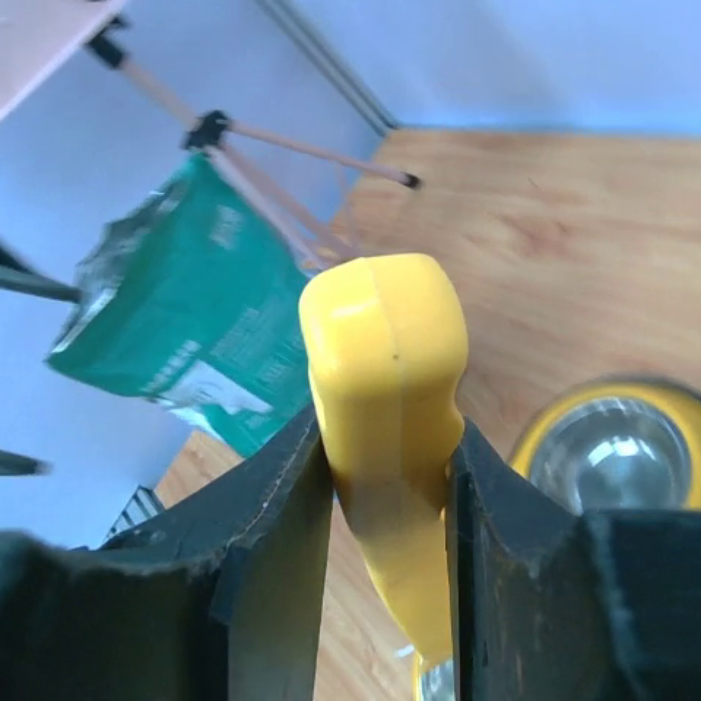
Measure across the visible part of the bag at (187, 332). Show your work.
Actual span: about 16.9 cm
Opposite edges: (121, 395), (282, 244)
Span in the image = sqrt((282 - 121)^2 + (395 - 244)^2) = 221 px
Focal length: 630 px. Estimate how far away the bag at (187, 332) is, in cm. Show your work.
Distance = focal length * actual span / span in the image = 630 * 16.9 / 221 = 48.2 cm
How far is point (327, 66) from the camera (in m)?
0.997
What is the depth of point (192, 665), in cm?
6.1
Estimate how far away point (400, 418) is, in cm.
10.7
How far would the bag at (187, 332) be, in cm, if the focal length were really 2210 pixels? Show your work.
Distance = focal length * actual span / span in the image = 2210 * 16.9 / 221 = 169.0 cm
